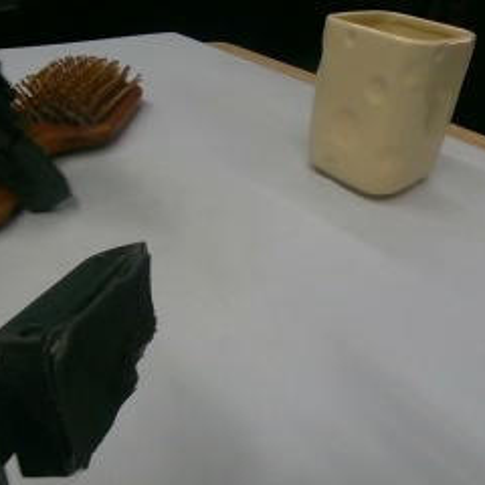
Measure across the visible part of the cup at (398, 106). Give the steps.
True span ~ 9.7 cm
Edge pixels: (315, 86), (449, 119)
Span in the image = sqrt((449 - 315)**2 + (119 - 86)**2) = 138 px
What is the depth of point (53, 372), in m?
0.060
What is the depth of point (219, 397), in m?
0.179
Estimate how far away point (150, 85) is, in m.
0.467
